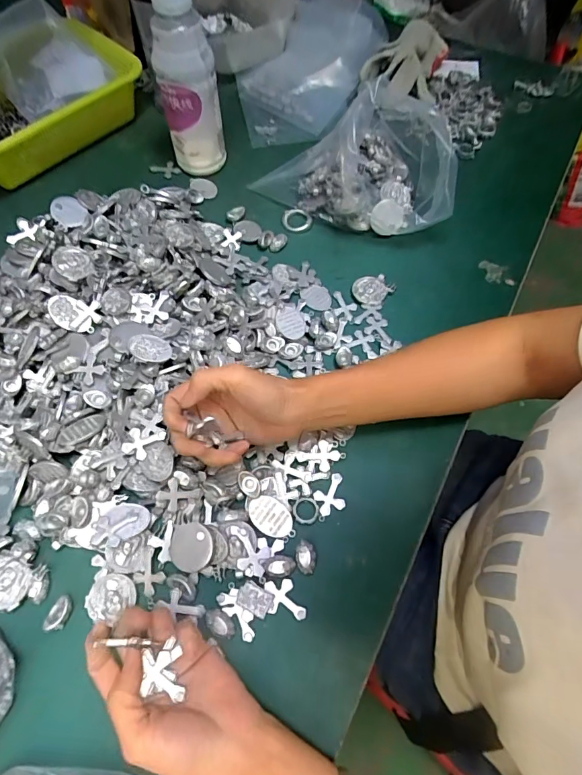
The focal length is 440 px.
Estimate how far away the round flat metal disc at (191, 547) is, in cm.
37.0
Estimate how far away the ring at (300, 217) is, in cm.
56.0
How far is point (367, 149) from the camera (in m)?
0.47
